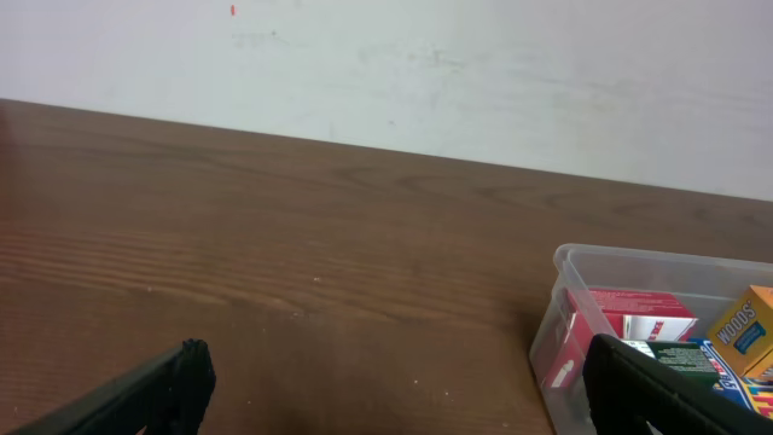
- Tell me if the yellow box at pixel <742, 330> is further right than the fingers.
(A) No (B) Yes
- (B)
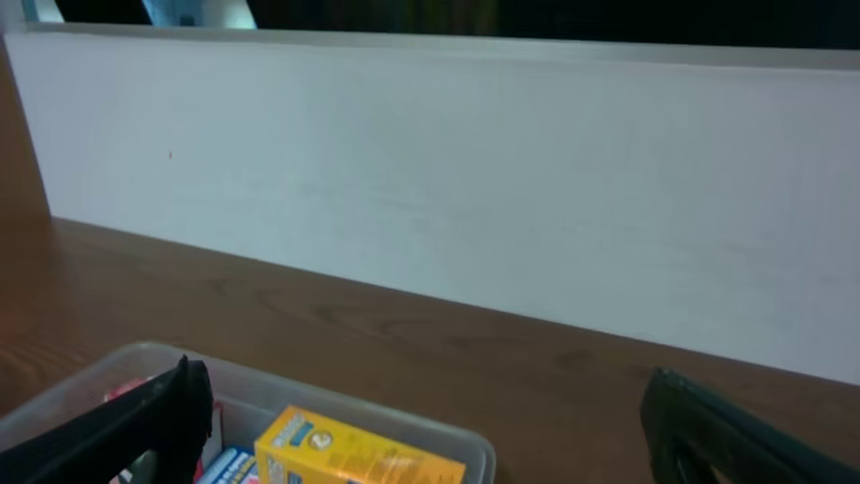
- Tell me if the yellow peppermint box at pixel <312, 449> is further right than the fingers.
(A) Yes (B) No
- (B)
